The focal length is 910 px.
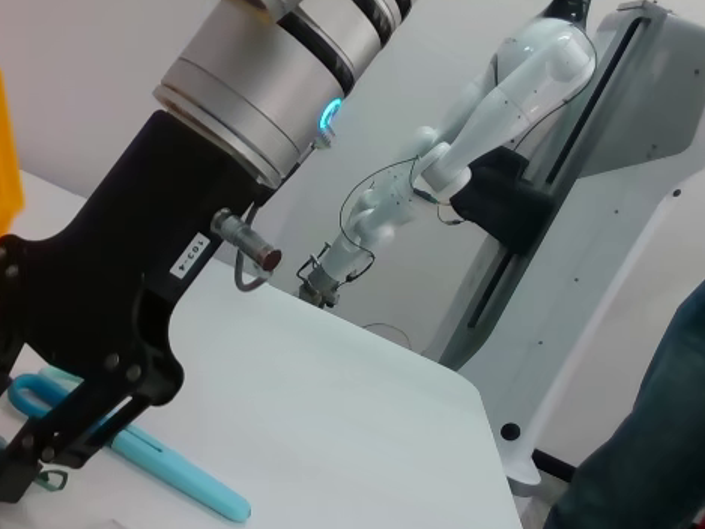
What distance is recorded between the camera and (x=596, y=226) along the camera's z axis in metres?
1.979

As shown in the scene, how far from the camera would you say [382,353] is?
28.64 inches

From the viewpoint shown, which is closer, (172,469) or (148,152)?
(148,152)

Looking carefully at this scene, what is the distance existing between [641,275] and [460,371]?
2.739 ft

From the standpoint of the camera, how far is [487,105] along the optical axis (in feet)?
5.990

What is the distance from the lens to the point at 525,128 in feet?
6.026

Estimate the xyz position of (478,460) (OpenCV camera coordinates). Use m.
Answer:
(0.083, 0.129, 0.603)

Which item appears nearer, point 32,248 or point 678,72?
point 32,248

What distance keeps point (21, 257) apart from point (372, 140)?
218.9 centimetres

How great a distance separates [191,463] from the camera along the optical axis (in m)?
0.412

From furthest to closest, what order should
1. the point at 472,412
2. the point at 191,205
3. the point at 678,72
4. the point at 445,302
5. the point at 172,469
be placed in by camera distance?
the point at 445,302 → the point at 678,72 → the point at 472,412 → the point at 172,469 → the point at 191,205

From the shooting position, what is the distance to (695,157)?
6.269 ft

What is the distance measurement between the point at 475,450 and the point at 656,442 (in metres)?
0.669

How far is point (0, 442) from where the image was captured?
344mm

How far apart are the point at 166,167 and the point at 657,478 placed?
1051mm

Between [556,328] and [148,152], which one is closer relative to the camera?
[148,152]

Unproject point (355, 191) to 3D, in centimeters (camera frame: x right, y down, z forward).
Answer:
(0.7, -16.2, 203.6)

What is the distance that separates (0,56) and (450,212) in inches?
69.66

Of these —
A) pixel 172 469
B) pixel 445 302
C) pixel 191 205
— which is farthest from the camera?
pixel 445 302

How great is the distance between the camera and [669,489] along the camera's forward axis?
3.922 ft

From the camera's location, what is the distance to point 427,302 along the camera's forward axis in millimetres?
2580

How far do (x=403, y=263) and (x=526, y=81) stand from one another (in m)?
0.865

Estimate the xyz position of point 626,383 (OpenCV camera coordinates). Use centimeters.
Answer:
(80.7, 35.5, 276.0)
